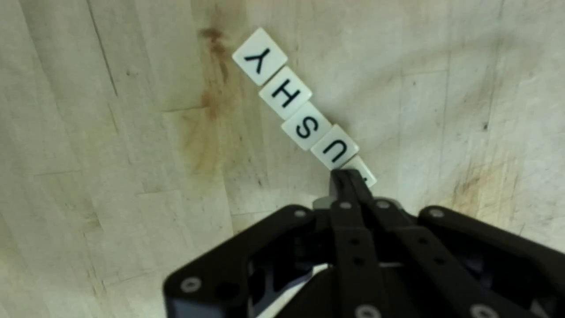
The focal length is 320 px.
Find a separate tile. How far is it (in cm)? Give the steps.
Pixel: (306, 126)
Opposite edges: (292, 139), (321, 113)
Apparent size = √((321 - 292)² + (139 - 113)²) = 39 px
Actual size ≈ 1.9 cm
Distance from the camera = focal length × actual size / apparent size = 320 × 1.9 / 39 = 15.6 cm
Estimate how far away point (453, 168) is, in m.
0.18
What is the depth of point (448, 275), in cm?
8.2
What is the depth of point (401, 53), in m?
0.15
